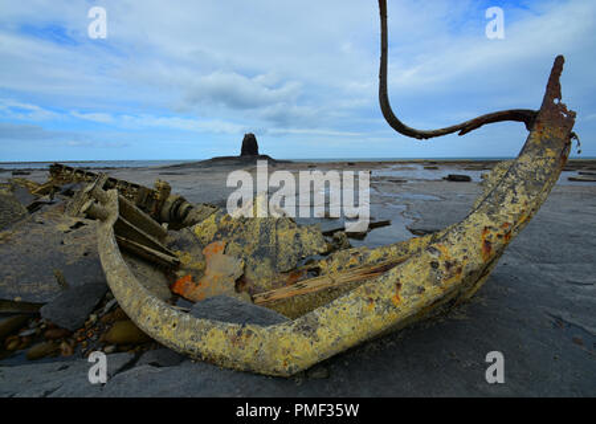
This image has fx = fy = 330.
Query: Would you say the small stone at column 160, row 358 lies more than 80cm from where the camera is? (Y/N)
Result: Y
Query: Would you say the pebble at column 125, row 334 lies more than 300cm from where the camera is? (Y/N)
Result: N
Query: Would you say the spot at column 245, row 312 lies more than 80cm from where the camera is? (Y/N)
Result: Y
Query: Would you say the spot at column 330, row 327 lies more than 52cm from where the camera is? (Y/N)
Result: Y
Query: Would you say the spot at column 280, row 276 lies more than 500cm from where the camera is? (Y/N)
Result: N
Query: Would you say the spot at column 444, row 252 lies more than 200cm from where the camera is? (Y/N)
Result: N
